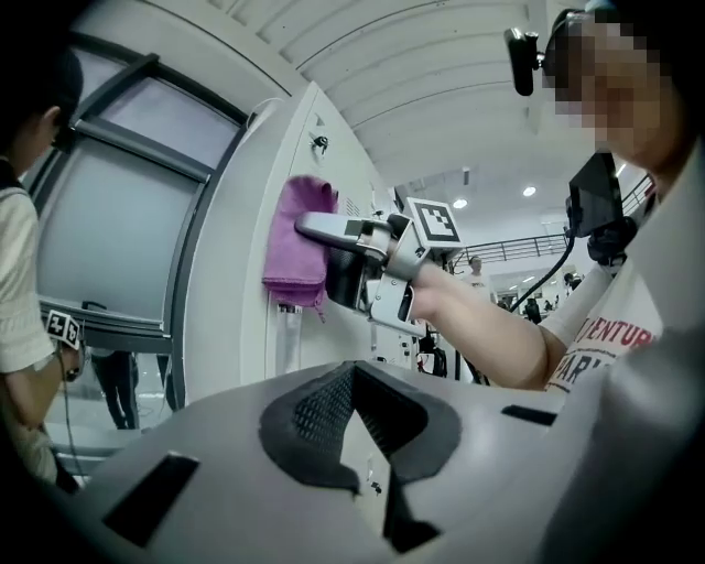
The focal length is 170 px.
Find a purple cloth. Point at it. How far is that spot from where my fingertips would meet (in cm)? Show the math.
Where the fingertips would meet: pixel (365, 357), depth ≈ 11.0 cm
Purple cloth: pixel (297, 261), depth ≈ 16.4 cm
Ahead = object depth − fingertip depth = 16.4 − 11.0 = 5.4 cm
Right of the fingertips ≈ -6.5 cm
Down from the fingertips ≈ -7.3 cm
Distance = √(ahead² + right² + down²) = √(5.4² + (-6.5)² + (-7.3)²) = 11.2 cm
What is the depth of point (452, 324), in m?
0.175
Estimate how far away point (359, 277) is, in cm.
19.7
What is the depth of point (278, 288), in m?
0.160
